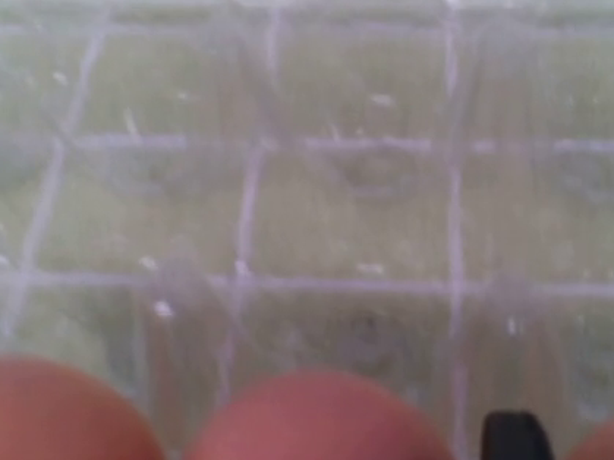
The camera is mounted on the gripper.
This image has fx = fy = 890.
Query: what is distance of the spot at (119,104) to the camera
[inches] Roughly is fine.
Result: 9 in
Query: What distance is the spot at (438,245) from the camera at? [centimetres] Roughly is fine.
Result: 21 cm
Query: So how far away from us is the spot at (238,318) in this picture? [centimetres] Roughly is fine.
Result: 20 cm
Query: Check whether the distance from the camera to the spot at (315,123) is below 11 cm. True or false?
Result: false
